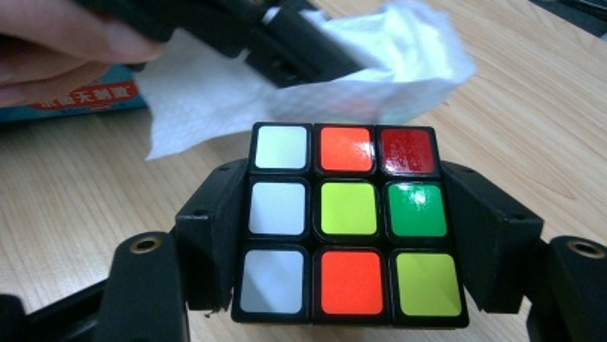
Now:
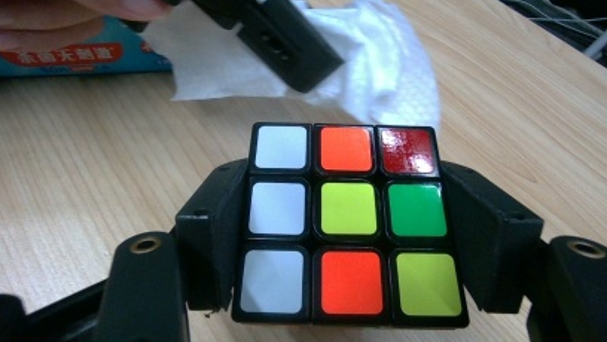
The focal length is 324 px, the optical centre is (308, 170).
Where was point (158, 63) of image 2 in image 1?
hidden
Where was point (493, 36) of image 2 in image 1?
[517, 37]
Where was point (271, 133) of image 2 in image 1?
moved
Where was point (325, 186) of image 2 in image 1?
moved
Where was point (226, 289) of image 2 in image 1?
on the gripper
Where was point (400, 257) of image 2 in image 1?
moved
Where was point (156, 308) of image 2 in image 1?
on the gripper
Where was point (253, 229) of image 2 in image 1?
moved
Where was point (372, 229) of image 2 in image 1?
moved
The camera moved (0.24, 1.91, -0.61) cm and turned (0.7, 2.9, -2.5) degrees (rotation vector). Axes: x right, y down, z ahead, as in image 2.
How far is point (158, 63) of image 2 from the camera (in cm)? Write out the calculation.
Same point in image 1: hidden, so can't triangulate
Depth by eye ≈ 20.2 cm
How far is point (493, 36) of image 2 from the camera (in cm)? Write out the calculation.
Same point in image 1: (517, 37)
Lens distortion: small
With the camera's turn undone = (517, 37) rotated by (-0.7, -2.9, 2.5) degrees = (499, 54)
Shift in y = 54 − 36 = 18 px
Pixels from centre = 54 − 170 = -116 px
Depth = (focal length × move down − pixels from centre × move ahead) ÷ shift = (324 × 1.91 − (-116) × (-0.61)) ÷ 18 = (618.84 − 70.76) ÷ 18 = 548.08 ÷ 18 = 30.4 cm
